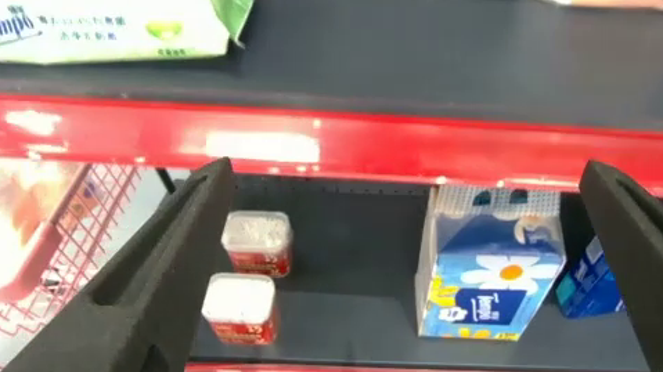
The camera's distance to the blue box at pixel x=591, y=280 comes out to 55 cm.
From the viewpoint of this photo, the spot at x=238, y=93 is 28 cm away.
The straight-line distance between the spot at x=444, y=109 and the blue box at pixel x=591, y=280 is 42 cm.
The distance from the camera to the spot at x=296, y=353 is 61 cm.
The z-distance from the camera to the spot at x=586, y=356 is 58 cm.
The spot at x=417, y=216 sits deeper in the scene than the spot at x=641, y=277, by 65 cm.
